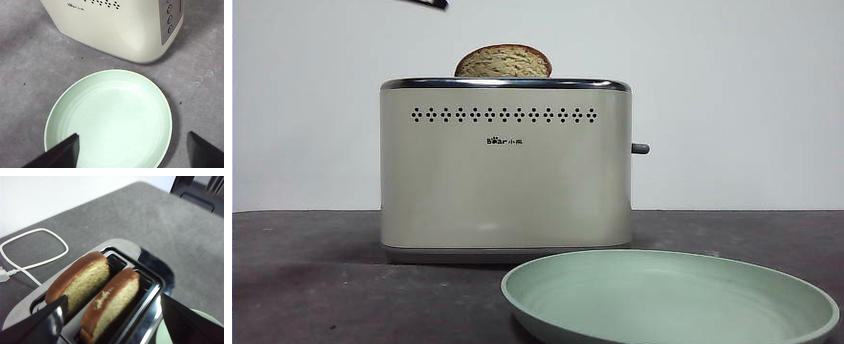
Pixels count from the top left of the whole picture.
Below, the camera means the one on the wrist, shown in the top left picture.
0.7 m: is the plate @ [68, 111] farther than that from the camera?
No.

What depth would a depth sensor at the camera report for the point at [45, 90]?
Its depth is about 0.441 m.

Can you see whether the point at [31, 148] or the point at [12, 45] is farther from the camera?
The point at [12, 45] is the more distant one.

What's the depth to the point at [147, 133]?
Depth: 0.352 m.

Estimate the distance between the camera and the point at [80, 81].
Approximately 0.402 m.

If you stretched a string from the point at [147, 133] straight to the point at [31, 148], how long would it be?
Roughly 0.191 m in a straight line.

0.3 m — is the point at [34, 124] closer than that to the camera?
No.

